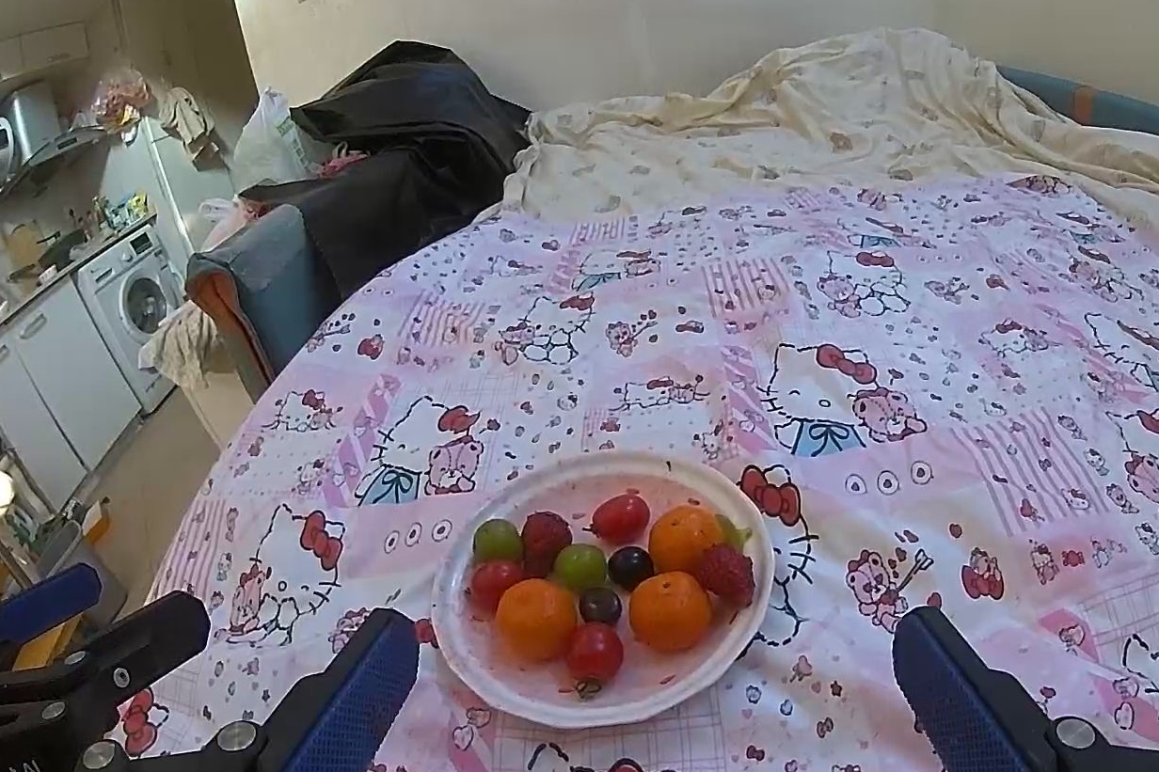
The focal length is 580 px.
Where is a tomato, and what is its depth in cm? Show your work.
Position in the image: (596, 652)
Edges: (579, 626), (609, 682)
Size in the image = sqrt((609 - 579)^2 + (682 - 626)^2) = 64 px
Actual size: about 3.3 cm
Depth = focal length * actual size / size in the image = 580 * 3.3 / 64 = 29.9 cm
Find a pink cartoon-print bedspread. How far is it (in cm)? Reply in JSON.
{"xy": [968, 397], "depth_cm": 38.6}
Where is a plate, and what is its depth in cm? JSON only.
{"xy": [649, 685], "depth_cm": 27.9}
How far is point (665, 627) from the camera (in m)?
0.286
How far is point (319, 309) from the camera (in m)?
0.618
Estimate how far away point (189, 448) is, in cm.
162.1
